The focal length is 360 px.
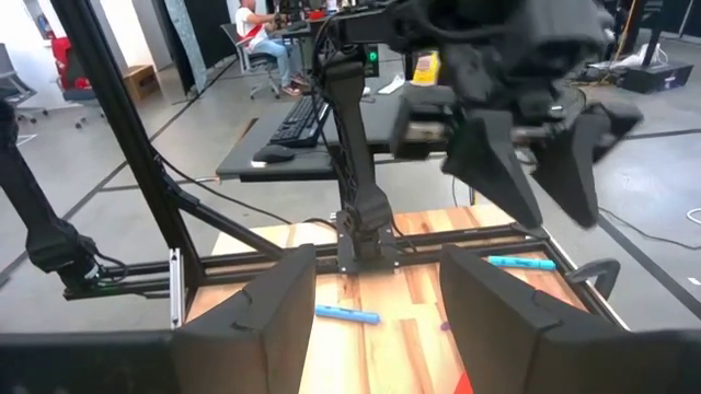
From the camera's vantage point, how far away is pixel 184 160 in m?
3.34

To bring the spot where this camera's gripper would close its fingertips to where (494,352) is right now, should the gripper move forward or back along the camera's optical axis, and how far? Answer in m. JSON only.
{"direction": "back", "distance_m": 0.035}

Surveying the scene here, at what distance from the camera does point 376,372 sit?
55.1cm

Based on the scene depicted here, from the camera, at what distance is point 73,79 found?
450.1 centimetres

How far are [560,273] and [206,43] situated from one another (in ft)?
19.55

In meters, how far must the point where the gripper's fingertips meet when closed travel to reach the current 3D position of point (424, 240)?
0.69

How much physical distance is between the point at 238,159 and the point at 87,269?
49.2 cm

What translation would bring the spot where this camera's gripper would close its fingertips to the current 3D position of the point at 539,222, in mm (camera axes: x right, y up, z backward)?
(106, 4, -105)

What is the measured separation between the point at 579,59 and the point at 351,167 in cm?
43.6

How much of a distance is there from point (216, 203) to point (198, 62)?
11.685ft

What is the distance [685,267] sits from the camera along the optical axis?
1.74 metres

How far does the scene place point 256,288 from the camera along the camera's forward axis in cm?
7.4

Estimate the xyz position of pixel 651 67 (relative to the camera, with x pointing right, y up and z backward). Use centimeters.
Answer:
(323.1, 140.3, -373.1)

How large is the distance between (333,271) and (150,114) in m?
4.92

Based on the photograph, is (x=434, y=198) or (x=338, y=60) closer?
(x=338, y=60)

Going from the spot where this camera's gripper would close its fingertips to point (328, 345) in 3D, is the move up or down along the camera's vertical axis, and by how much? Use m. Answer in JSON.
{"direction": "down", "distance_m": 0.229}

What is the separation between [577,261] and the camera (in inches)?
72.20

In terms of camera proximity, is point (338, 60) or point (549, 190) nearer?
point (549, 190)

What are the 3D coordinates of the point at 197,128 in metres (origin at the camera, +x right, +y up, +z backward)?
(-1.718, 0.812, -4.065)

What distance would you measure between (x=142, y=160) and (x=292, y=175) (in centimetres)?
47.2

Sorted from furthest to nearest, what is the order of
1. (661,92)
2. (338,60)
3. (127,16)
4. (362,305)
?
(127,16) → (661,92) → (362,305) → (338,60)

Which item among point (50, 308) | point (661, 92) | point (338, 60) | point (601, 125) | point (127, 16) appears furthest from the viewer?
point (127, 16)

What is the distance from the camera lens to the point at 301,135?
1120 mm

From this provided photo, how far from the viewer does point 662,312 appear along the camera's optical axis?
5.065 ft

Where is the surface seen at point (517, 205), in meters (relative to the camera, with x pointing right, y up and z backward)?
(0.108, -0.004, -0.224)

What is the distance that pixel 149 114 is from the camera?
4722 mm

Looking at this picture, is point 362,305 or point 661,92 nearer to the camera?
point 362,305
